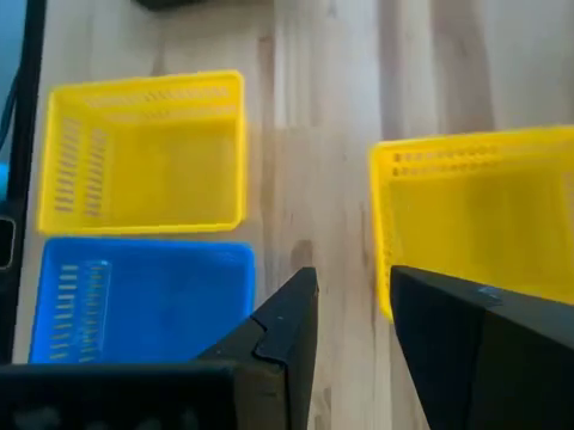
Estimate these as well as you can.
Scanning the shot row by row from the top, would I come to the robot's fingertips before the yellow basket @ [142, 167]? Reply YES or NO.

NO.

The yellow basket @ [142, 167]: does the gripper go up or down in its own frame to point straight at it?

Down.

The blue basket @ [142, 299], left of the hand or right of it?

Left.

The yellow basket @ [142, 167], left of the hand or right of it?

Left.

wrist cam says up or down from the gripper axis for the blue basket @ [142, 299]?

Down.

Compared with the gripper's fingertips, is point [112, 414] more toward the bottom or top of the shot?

Bottom.

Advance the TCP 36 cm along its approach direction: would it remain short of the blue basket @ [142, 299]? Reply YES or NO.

NO.

